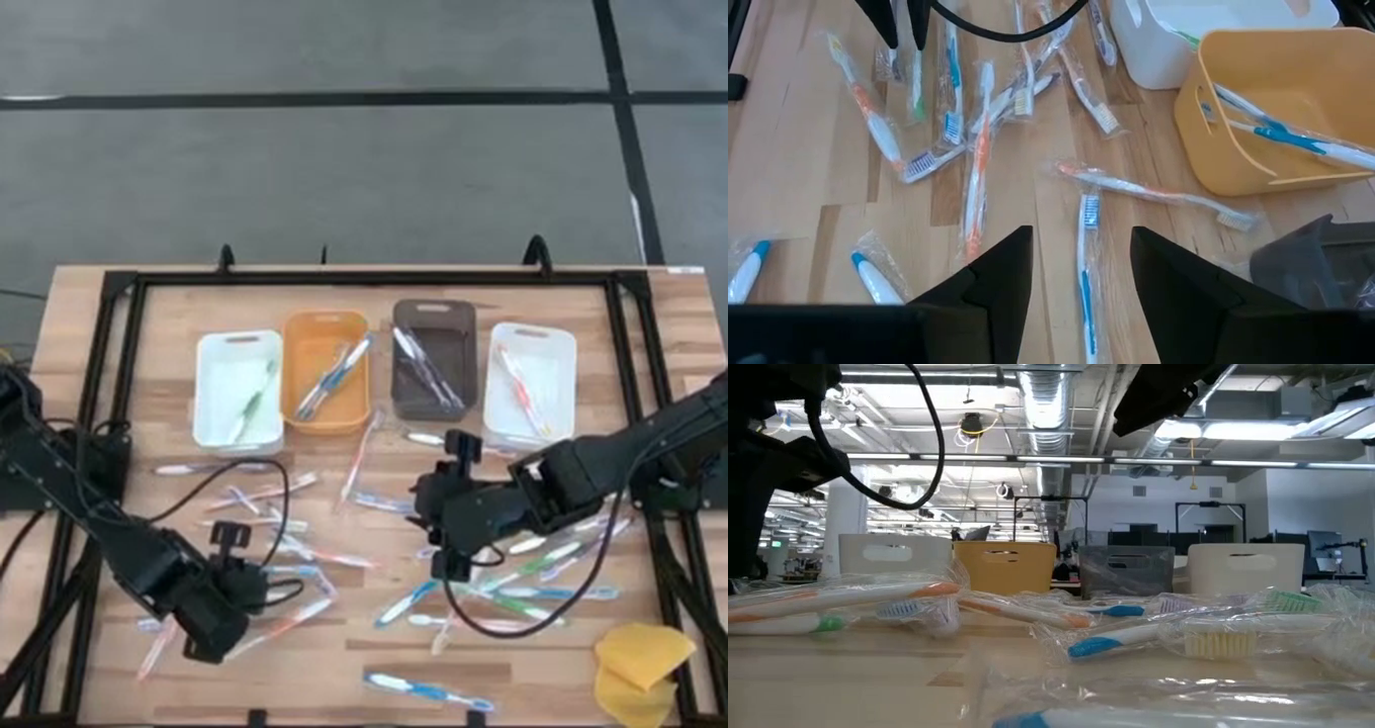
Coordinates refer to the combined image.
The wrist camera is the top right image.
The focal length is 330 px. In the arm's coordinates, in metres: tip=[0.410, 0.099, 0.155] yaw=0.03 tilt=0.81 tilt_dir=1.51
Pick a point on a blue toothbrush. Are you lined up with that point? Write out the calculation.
Blue toothbrush: at (1084, 256)
Spot straight below the gripper: (1044, 298)
Error right in the picture: about 0.034 m
Error up in the picture: about 0.033 m
Picture right, in the arm's axes = (cos(yaw), sin(yaw)) = (cos(0.03), sin(0.03)) = (1.000, 0.030)
Picture up, in the arm's axes = (-sin(yaw), cos(yaw)) = (-0.030, 1.000)
Move = error right * picture right + error up * picture up = 0.034 * (1.000, 0.030) + 0.033 * (-0.030, 1.000) = (0.033, 0.034) m
New position = tip + move = (0.410, 0.099) + (0.033, 0.034) = (0.443, 0.133) m
Distance to move = sqrt(0.033^2 + 0.034^2) = 0.047 m
Lined up (within 0.02 m)? 0.047 >= 0.02, so no
